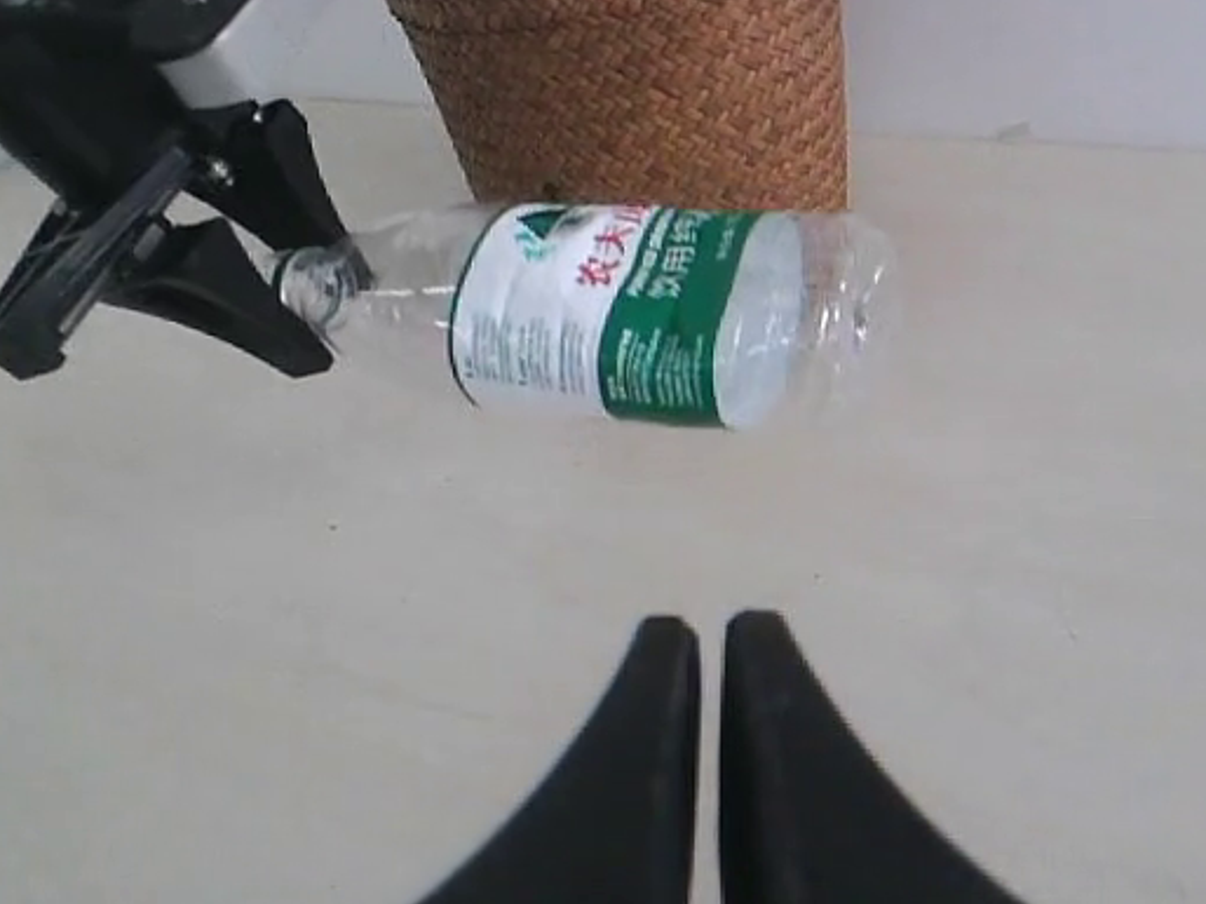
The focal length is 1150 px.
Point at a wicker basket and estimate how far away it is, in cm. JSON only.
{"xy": [622, 34], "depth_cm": 48.0}
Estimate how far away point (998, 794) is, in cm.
37.7
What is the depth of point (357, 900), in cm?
39.2
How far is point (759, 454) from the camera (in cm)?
52.8
